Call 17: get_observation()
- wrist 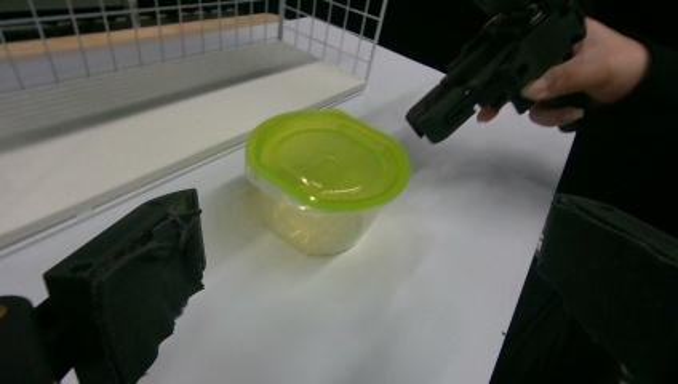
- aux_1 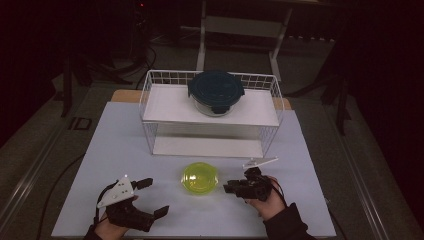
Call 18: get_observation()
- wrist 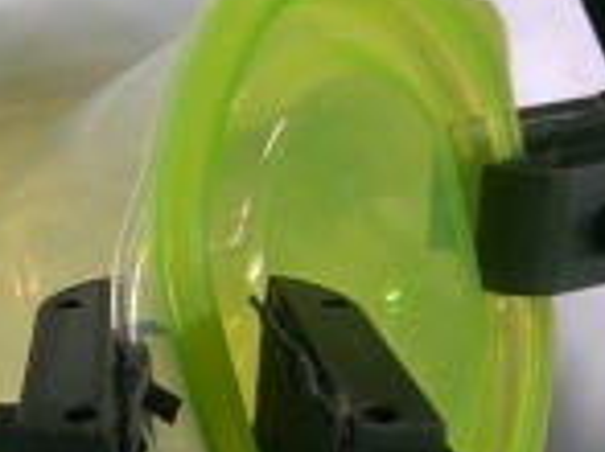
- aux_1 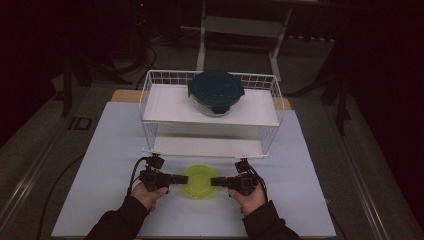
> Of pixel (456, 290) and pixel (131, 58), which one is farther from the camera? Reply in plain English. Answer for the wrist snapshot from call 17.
The farther one is pixel (131, 58).
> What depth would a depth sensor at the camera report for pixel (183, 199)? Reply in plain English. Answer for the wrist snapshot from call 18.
I'd say 0.096m.
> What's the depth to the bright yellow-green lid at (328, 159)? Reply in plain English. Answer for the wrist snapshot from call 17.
It's about 0.234m away.
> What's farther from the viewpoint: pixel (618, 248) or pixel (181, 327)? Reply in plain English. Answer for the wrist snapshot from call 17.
I'd go with pixel (181, 327).
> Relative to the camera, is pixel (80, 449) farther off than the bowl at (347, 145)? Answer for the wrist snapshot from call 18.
no
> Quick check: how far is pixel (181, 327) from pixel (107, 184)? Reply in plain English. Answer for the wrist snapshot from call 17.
Straight line: 0.115m.
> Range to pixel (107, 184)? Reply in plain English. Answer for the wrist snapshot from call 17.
Maybe 0.232m.
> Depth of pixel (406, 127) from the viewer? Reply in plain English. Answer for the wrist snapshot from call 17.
Looks like 0.405m.
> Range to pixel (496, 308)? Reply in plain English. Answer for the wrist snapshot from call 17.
The camera is 0.234m from pixel (496, 308).
